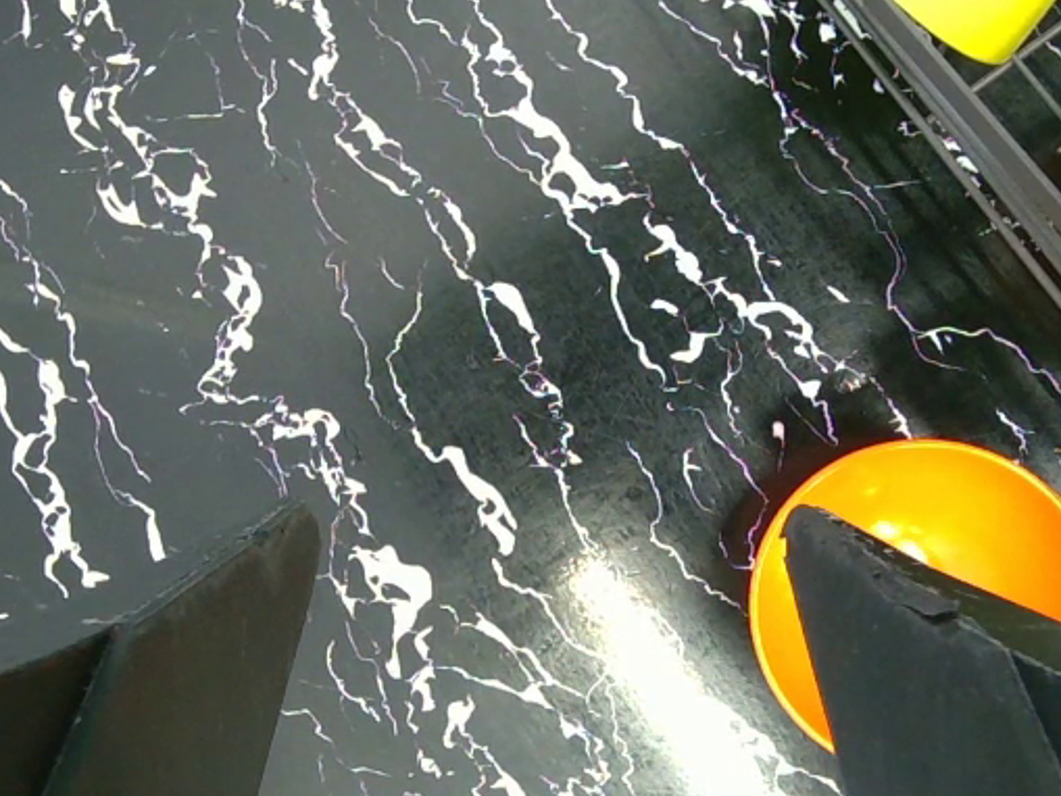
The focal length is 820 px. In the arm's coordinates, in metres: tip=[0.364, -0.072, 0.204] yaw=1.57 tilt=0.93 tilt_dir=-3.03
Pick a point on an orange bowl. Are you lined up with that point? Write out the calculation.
Orange bowl: pixel (957, 507)
Spot straight below the gripper: (630, 487)
Gap right in the image ≈ 0.121 m
Gap up in the image ≈ -0.005 m
Image right, in the arm's axes = (cos(yaw), sin(yaw)) = (cos(1.57), sin(1.57)) = (0.001, 1.000)
Image up, in the arm's axes = (-sin(yaw), cos(yaw)) = (-1.000, 0.001)
Move = gap right × image right + gap up × image up = 0.121 × (0.001, 1.000) + (-0.005) × (-1.000, 0.001) = (0.005, 0.121) m
Goal = tip + move = (0.364, -0.072) + (0.005, 0.121) = (0.369, 0.049) m
Distance to move = √(0.005² + 0.121²) = 0.121 m
Lined up (within 0.02 m)? 0.121 ≥ 0.02, so no
